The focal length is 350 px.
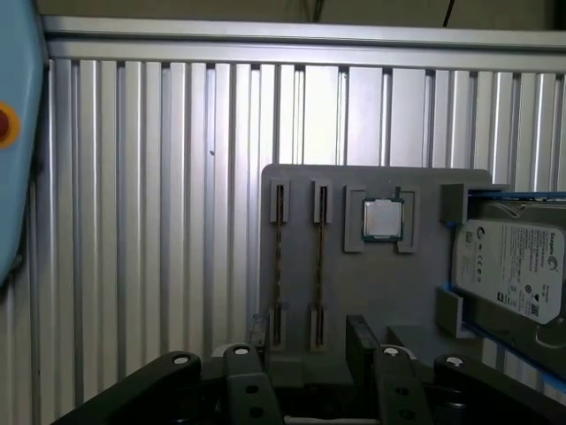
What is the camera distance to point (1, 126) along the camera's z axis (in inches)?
10.63

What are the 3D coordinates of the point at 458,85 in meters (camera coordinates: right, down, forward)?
(0.158, -0.119, 0.313)

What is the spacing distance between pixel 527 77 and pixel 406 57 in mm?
113

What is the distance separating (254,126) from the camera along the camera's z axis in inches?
12.30

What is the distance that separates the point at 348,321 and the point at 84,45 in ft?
1.06

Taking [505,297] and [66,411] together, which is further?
[66,411]

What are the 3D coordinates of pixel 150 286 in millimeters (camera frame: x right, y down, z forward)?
(-122, 64, 319)

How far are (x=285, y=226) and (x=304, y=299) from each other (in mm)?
69

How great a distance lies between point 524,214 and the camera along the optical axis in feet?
0.73

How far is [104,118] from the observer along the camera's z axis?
1.015 feet

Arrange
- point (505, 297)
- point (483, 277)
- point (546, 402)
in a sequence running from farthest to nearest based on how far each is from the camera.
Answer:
point (483, 277) > point (505, 297) > point (546, 402)

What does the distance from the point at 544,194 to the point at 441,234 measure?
0.350 feet

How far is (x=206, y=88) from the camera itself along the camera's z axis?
311mm

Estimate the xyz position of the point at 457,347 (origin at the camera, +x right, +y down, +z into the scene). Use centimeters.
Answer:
(16.2, 12.2, 32.2)

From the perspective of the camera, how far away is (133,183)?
0.31 metres

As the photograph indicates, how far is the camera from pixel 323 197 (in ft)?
0.96

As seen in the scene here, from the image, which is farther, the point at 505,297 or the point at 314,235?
the point at 314,235

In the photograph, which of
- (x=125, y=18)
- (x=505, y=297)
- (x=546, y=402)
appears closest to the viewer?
(x=546, y=402)

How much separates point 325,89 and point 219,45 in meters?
0.10

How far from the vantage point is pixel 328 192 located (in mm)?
292

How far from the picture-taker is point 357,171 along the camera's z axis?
12.14 inches

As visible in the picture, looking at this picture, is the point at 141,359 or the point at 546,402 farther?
the point at 141,359

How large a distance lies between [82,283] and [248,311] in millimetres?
154
